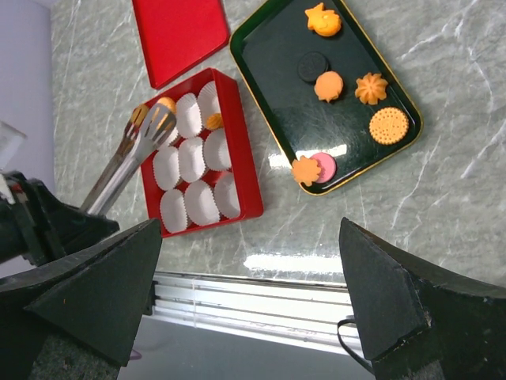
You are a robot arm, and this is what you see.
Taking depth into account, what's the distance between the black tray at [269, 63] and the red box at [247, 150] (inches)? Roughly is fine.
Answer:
6
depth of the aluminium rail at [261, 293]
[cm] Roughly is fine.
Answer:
51
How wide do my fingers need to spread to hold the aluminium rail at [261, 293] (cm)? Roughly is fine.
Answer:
10
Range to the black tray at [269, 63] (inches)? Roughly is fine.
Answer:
20
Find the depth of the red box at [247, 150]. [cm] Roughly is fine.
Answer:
51
